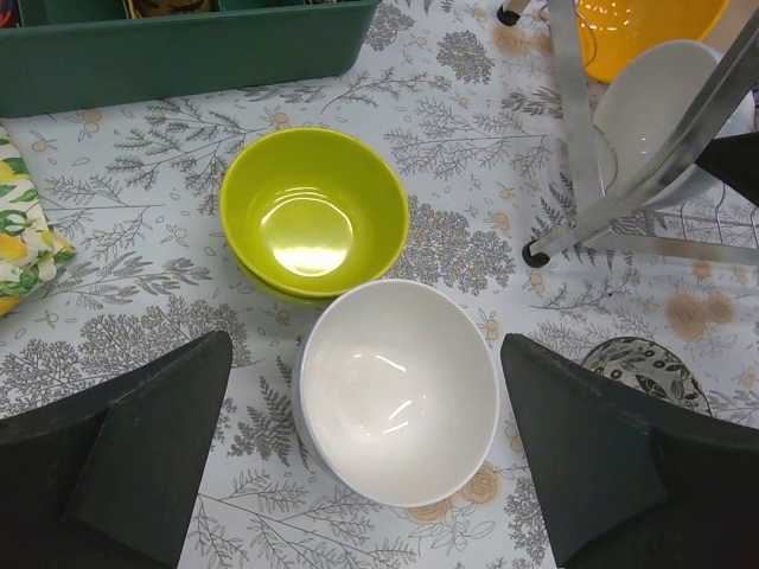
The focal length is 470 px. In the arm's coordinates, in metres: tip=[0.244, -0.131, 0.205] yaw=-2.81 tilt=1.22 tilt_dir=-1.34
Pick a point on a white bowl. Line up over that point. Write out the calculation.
White bowl: at (399, 389)
Spot straight below the gripper: (304, 392)
Offset right in the picture ≈ 0.060 m
Offset up in the picture ≈ 0.005 m
Picture right, in the arm's axes = (cos(yaw), sin(yaw)) = (cos(-2.81), sin(-2.81)) = (-0.946, -0.326)
Picture up, in the arm's axes = (-sin(yaw), cos(yaw)) = (0.326, -0.946)
Move = offset right × picture right + offset up × picture up = 0.060 × (-0.946, -0.326) + 0.005 × (0.326, -0.946) = (-0.055, -0.024) m
Target = tip + move = (0.244, -0.131) + (-0.055, -0.024) = (0.189, -0.155) m
Length of the move = √((-0.055)² + (-0.024)²) = 0.060 m
Lined up before moving (within 0.02 m)? 0.060 ≥ 0.02, so no
